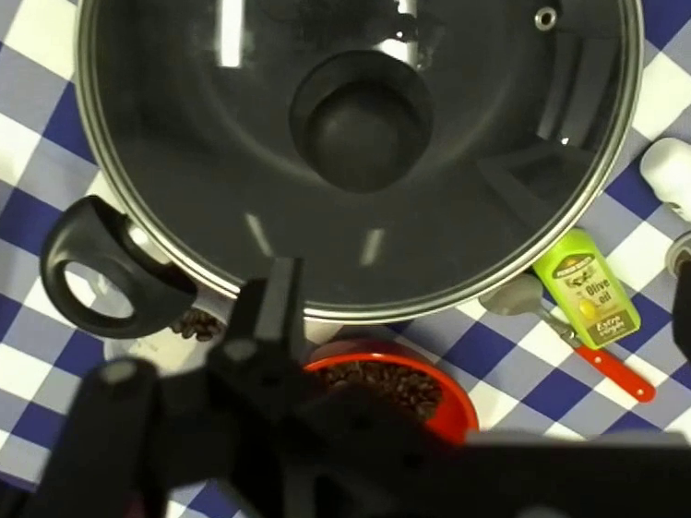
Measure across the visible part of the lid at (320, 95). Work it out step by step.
Physical size ≈ 24.9 cm
Edge pixels: (80, 95), (633, 95)
Apparent size = 633 - 80 = 553 px
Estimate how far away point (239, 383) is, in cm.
10.7
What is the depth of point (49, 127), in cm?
42.4
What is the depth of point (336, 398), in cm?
9.6
